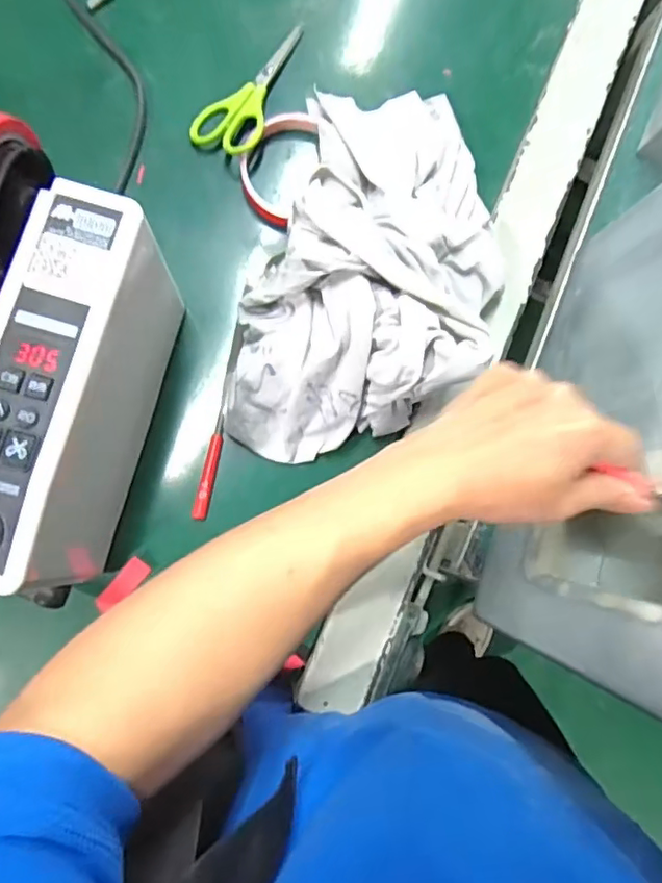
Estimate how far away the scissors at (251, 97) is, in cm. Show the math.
Edge pixels: (188, 137), (301, 36)
Real size across the view ≈ 11.8 cm
Apparent size = √((301 − 188)² + (137 − 36)²) = 152 px
Focal length ≈ 610 px
Distance from the camera = focal length × real size ÷ apparent size = 610 × 11.8 ÷ 152 = 47.4 cm
